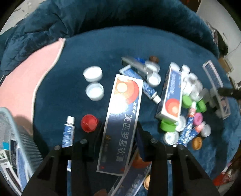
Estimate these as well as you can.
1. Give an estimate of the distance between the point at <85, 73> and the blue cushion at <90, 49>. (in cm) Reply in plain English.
The distance separating the point at <85, 73> and the blue cushion at <90, 49> is roughly 10.3 centimeters.
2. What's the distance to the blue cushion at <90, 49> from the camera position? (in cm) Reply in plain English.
The distance from the camera to the blue cushion at <90, 49> is 22.2 centimeters.
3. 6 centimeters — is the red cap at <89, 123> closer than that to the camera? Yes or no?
no
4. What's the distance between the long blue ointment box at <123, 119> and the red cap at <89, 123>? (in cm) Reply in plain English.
The long blue ointment box at <123, 119> and the red cap at <89, 123> sit about 5.7 centimeters from each other.
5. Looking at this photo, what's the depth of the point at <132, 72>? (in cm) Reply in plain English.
The range from the camera to the point at <132, 72> is 17.8 centimeters.
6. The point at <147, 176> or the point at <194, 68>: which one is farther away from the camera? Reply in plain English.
Of the point at <147, 176> and the point at <194, 68>, the more remote from the camera is the point at <194, 68>.
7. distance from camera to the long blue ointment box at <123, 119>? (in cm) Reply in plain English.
From where the picture was taken, the long blue ointment box at <123, 119> is about 11.0 centimeters away.
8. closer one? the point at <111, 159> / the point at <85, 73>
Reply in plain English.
Of the point at <111, 159> and the point at <85, 73>, the shallower in depth is the point at <111, 159>.
